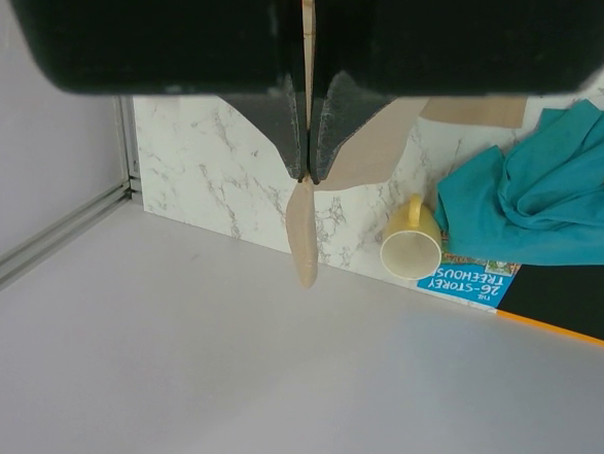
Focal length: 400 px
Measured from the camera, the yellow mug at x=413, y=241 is 58 centimeters away.
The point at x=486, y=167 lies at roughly 51 centimeters from the camera.
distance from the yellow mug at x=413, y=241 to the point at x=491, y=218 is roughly 11 centimeters
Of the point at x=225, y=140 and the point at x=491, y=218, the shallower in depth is the point at x=491, y=218.
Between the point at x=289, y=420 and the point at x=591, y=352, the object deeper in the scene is the point at x=591, y=352.
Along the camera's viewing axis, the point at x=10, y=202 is 57 centimeters out.
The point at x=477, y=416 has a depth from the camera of 50 centimeters.
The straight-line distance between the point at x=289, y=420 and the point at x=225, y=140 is 42 centimeters.
